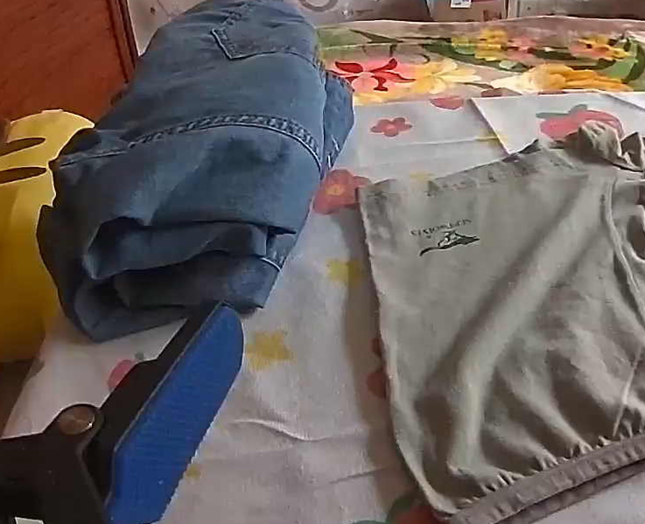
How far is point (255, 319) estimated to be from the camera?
0.31 m

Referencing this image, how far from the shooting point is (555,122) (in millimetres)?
422

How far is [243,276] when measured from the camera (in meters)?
0.31

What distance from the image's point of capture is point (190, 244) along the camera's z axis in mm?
293

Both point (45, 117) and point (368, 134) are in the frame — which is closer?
point (368, 134)

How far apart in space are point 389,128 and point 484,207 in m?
0.14

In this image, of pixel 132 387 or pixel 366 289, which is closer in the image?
pixel 132 387

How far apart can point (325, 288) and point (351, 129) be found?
0.624 ft

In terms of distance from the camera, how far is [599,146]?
0.37m

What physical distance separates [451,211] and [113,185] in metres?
0.21

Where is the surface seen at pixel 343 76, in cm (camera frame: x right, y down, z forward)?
(3.9, -41.6, 118.2)

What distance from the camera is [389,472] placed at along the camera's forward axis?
0.747 ft

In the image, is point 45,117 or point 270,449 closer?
point 270,449

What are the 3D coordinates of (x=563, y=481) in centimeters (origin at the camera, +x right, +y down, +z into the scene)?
(9.4, 9.6, 20.0)

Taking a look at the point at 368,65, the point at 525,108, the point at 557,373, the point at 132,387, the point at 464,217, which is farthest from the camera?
the point at 368,65

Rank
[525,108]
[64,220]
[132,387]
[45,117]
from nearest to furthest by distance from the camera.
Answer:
[132,387], [64,220], [525,108], [45,117]

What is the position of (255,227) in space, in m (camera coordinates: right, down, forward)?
(-0.036, -0.017, 0.290)

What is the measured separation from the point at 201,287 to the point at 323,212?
11.1 centimetres

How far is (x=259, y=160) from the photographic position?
0.30 meters

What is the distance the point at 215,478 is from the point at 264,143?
176mm

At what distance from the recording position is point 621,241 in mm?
296

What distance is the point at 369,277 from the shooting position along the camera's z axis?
322 millimetres

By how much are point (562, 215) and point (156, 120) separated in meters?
0.26
